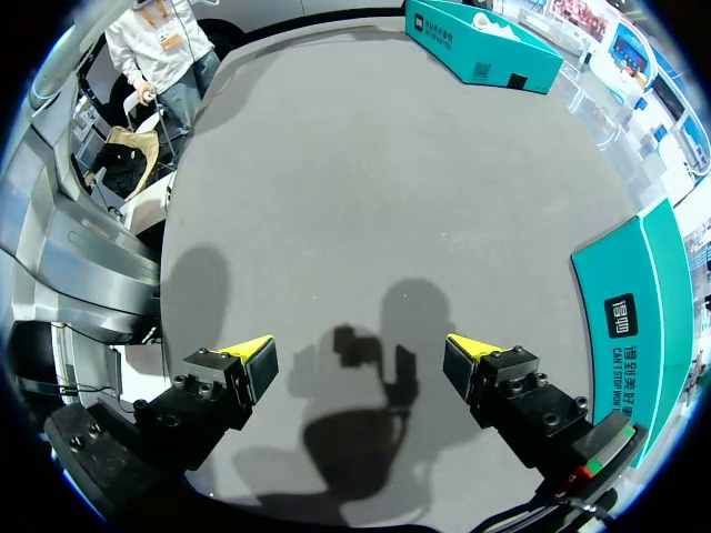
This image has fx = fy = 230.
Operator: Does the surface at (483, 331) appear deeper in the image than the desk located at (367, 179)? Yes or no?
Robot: No
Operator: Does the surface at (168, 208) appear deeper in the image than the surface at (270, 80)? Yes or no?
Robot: No
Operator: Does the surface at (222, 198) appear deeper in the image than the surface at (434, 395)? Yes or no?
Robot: Yes
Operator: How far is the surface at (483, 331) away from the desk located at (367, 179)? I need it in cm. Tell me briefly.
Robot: As the crow flies, the surface at (483, 331) to the desk located at (367, 179) is 23.7 centimeters.
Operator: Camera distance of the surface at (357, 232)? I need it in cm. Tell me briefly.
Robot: Along the camera's viewing axis, the surface at (357, 232) is 27.6 centimeters out.
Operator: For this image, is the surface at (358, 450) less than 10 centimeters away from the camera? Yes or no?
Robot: No
